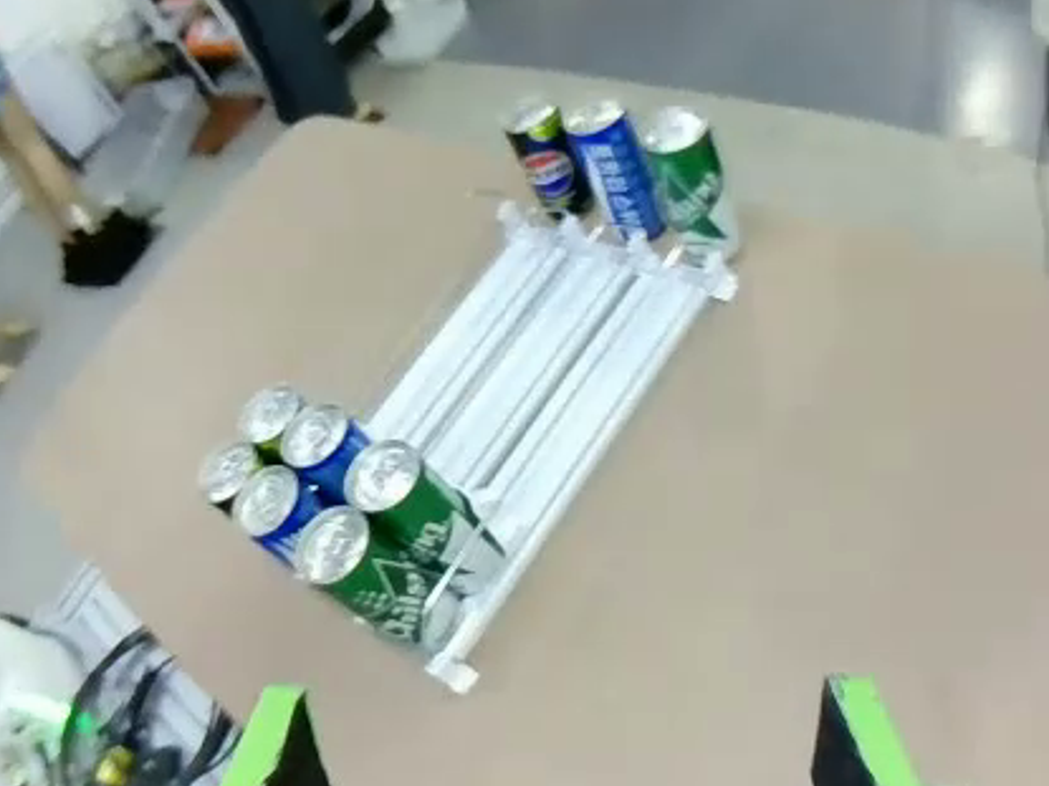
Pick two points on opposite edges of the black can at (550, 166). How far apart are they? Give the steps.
Actual span ≈ 10.7 cm
Endpoints: (525, 101), (568, 212)
Apparent span = √((568 - 525)² + (212 - 101)²) = 119 px
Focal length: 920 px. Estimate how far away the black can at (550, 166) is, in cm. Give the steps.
Distance from the camera = focal length · actual span / apparent span = 920 · 10.7 / 119 = 82.7 cm
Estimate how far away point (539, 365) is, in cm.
74.8
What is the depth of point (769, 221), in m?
0.753
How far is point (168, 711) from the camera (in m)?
0.877
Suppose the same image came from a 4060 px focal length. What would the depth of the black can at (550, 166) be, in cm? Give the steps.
Distance from the camera = focal length · actual span / apparent span = 4060 · 10.7 / 119 = 365.1 cm
